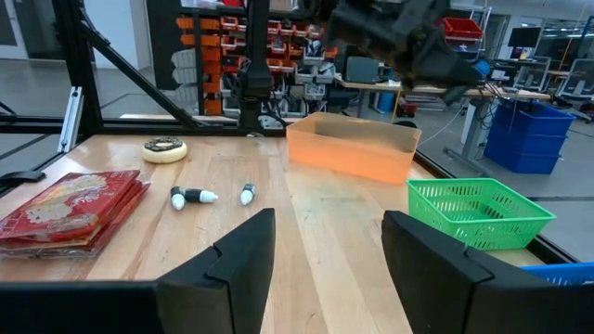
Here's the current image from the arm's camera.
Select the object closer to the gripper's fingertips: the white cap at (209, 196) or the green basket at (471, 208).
The white cap
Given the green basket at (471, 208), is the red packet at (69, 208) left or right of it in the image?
Left
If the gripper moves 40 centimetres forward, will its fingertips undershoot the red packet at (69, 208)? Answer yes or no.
No
